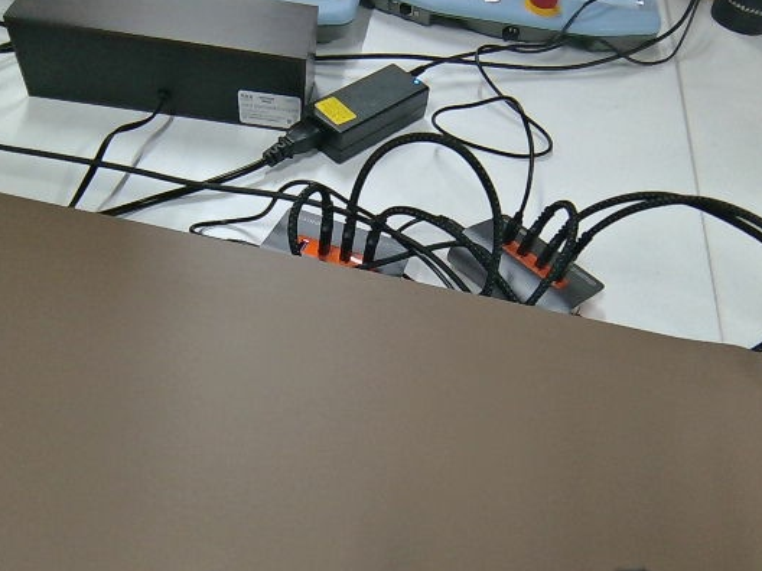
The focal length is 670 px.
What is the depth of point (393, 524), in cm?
29.0
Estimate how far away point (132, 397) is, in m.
0.31
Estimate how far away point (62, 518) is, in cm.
27.3
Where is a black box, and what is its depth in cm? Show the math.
Pixel: (230, 58)
Edge pixels: (9, 29), (312, 68)
Size in the image = sqrt((312 - 9)**2 + (68 - 29)**2) = 305 px
Actual size ~ 21.8 cm
Distance from the camera = focal length * actual size / size in the image = 670 * 21.8 / 305 = 47.9 cm
